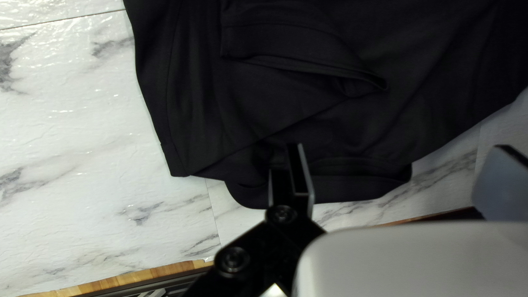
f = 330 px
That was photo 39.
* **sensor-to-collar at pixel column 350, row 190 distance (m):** 0.333
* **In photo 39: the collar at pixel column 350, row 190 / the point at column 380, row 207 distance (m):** 0.081
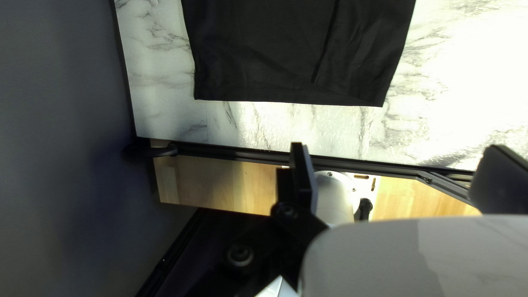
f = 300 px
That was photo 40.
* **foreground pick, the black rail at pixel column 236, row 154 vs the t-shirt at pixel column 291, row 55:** t-shirt
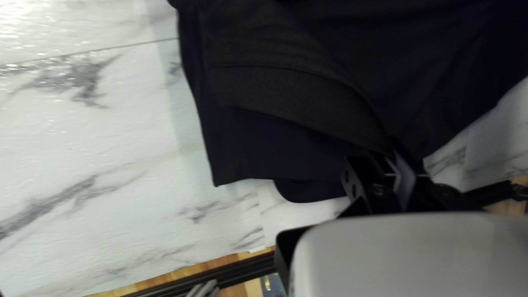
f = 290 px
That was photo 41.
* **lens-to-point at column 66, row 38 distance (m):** 0.260
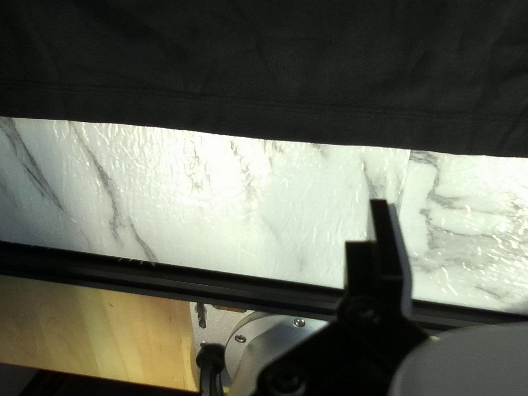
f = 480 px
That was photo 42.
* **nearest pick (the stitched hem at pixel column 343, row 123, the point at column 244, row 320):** stitched hem at pixel column 343, row 123
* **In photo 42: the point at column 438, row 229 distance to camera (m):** 0.316
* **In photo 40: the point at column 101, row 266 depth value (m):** 0.581
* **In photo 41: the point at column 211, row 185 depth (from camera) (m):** 0.342
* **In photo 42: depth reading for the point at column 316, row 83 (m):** 0.286
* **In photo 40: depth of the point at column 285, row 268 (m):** 0.106
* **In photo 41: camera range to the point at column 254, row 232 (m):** 0.379
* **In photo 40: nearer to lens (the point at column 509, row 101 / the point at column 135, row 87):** point at column 509, row 101
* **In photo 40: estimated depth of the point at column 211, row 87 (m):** 0.546
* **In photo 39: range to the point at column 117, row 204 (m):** 0.337
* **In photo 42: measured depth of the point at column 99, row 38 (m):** 0.307
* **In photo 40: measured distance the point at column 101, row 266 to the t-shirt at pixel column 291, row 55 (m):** 0.537
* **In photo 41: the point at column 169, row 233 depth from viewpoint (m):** 0.351
